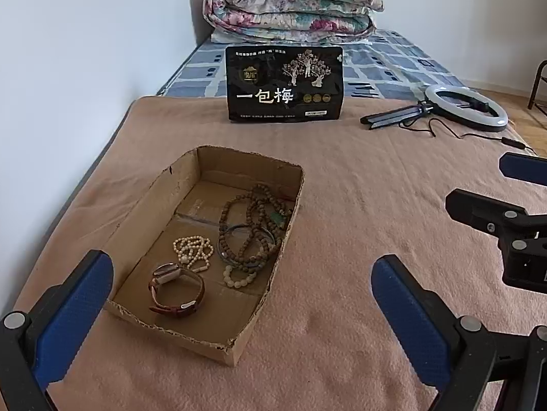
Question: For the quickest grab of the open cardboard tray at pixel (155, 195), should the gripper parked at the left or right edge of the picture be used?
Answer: left

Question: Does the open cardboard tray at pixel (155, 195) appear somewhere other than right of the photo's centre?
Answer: yes

